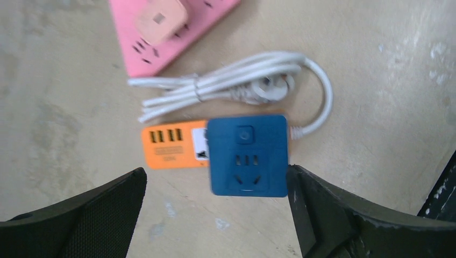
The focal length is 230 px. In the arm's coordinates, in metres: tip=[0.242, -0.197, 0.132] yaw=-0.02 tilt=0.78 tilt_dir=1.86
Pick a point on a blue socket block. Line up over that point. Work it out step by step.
Blue socket block: pixel (247, 156)
Going straight down, the gripper lands at: (229, 161)
Gap right in the picture ≈ 0.013 m
Gap up in the picture ≈ 0.005 m
Picture right, in the arm's axes = (cos(yaw), sin(yaw)) = (cos(-0.02), sin(-0.02)) = (1.000, -0.020)
Picture up, in the arm's axes = (-sin(yaw), cos(yaw)) = (0.020, 1.000)
Move = gap right * picture right + gap up * picture up = 0.013 * (1.000, -0.020) + 0.005 * (0.020, 1.000) = (0.013, 0.005) m
Target = tip + move = (0.242, -0.197) + (0.013, 0.005) = (0.255, -0.192) m
Length of the move = sqrt(0.013^2 + 0.005^2) = 0.014 m
Lined up before moving (within 0.02 m)? 0.014 < 0.02, so yes
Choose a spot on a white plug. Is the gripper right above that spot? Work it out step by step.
White plug: pixel (267, 89)
Going straight down, the gripper lands at: (229, 161)
Gap right in the picture ≈ 0.019 m
Gap up in the picture ≈ 0.055 m
Picture right, in the arm's axes = (cos(yaw), sin(yaw)) = (cos(-0.02), sin(-0.02)) = (1.000, -0.020)
Picture up, in the arm's axes = (-sin(yaw), cos(yaw)) = (0.020, 1.000)
Move = gap right * picture right + gap up * picture up = 0.019 * (1.000, -0.020) + 0.055 * (0.020, 1.000) = (0.020, 0.055) m
Target = tip + move = (0.242, -0.197) + (0.020, 0.055) = (0.262, -0.142) m
Length of the move = sqrt(0.020^2 + 0.055^2) = 0.059 m
Lined up (within 0.02 m)? 0.059 >= 0.02, so no
